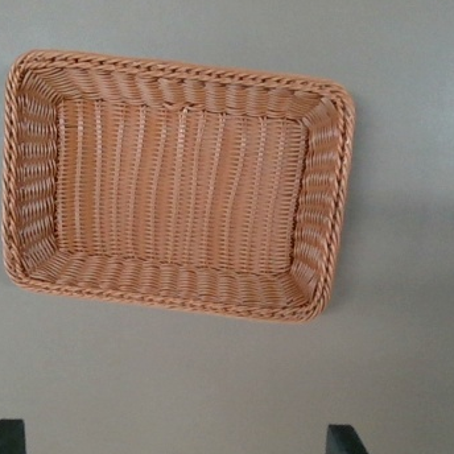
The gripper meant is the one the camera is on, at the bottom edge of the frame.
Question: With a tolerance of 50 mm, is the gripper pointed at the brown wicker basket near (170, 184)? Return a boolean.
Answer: false

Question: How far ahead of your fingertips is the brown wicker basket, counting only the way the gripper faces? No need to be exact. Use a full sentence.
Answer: In the pointing direction, the distance still to close between the jaws and the brown wicker basket is 418 mm.

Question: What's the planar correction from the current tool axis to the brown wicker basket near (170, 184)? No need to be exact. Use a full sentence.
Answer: To center the brown wicker basket near (170, 184) on the tool axis, the gripper moves 33 mm to the left and 110 mm up.

